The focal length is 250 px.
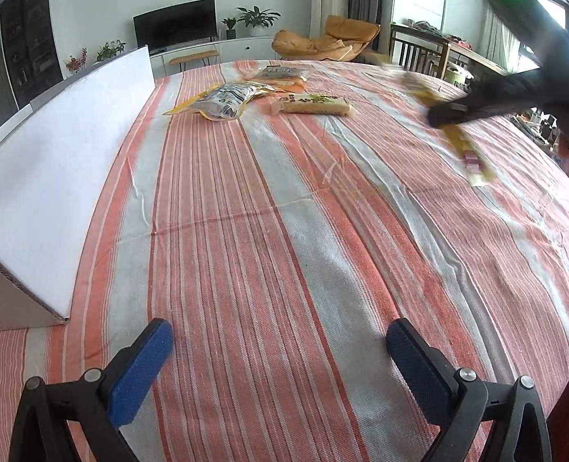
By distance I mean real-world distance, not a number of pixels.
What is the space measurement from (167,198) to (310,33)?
2851 millimetres

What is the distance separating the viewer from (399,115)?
29.9 cm

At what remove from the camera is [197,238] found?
149 mm

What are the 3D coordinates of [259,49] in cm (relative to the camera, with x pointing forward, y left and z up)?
(197.4, 22.8, 177.6)

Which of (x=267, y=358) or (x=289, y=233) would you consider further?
(x=289, y=233)

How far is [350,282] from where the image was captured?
130 mm

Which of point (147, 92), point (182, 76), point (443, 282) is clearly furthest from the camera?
point (182, 76)

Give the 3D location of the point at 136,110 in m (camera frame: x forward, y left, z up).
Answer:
(0.299, 0.219, 0.185)

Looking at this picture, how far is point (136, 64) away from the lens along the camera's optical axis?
284 millimetres

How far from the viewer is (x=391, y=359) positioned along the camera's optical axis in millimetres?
102

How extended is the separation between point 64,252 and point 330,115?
0.963 ft

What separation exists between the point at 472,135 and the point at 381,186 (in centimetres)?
27.2

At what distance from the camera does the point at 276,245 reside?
0.479 feet

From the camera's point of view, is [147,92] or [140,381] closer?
[140,381]

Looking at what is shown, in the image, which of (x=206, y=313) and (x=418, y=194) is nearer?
(x=206, y=313)

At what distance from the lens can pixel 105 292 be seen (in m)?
0.120

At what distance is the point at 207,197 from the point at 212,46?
8.284ft

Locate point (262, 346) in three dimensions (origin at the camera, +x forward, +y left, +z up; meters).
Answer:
(0.107, 0.010, -0.053)

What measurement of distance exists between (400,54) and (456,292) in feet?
8.324

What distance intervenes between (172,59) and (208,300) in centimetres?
267.8

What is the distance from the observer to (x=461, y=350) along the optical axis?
101 millimetres

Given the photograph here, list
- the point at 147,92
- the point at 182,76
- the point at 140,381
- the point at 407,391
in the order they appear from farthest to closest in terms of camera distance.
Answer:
the point at 182,76 > the point at 147,92 > the point at 407,391 > the point at 140,381

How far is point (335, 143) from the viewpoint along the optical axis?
0.228m
